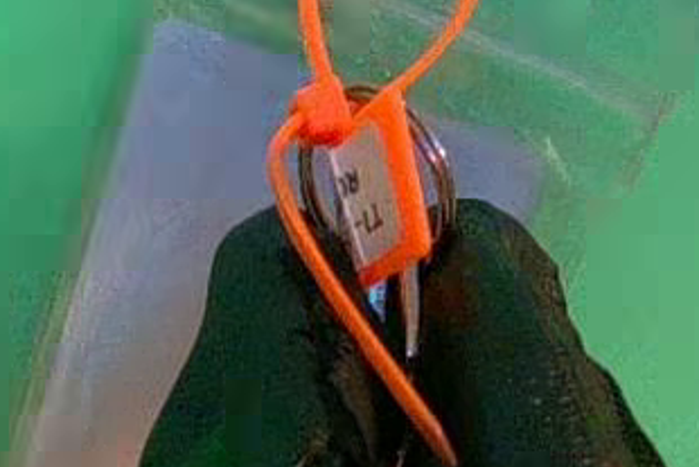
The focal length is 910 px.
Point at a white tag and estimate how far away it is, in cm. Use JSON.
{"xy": [359, 161], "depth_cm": 8.2}
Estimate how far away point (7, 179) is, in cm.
12.1
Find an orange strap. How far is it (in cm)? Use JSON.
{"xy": [325, 118], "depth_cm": 8.5}
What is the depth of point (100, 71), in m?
0.12
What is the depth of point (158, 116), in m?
0.12
